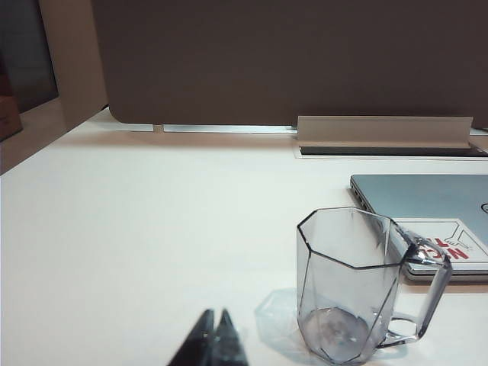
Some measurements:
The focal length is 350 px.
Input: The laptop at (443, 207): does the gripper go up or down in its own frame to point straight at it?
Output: down
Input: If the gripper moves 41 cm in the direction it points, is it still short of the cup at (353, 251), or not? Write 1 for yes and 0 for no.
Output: 0
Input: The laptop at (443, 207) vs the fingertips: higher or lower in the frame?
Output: higher
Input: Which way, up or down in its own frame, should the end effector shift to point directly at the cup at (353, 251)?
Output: down
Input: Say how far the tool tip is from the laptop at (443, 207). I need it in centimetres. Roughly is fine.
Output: 44
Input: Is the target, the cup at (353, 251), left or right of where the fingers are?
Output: right
